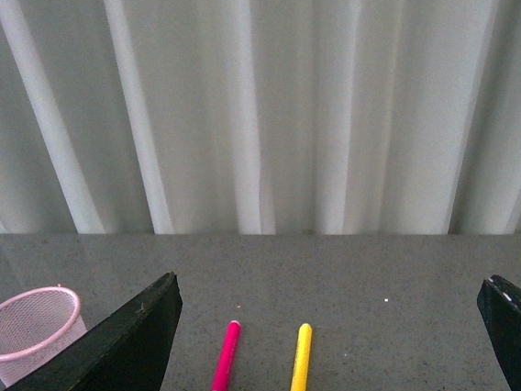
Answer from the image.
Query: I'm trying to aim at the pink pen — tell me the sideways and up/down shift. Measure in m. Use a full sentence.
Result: For a straight-on approach to the pink pen, shift the end effector 0.08 meters left and 0.29 meters down.
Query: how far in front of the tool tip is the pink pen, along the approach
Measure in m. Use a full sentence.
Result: Counting only the direction the gripper points, the pink pen is ahead of the jaw tips by 0.23 meters.
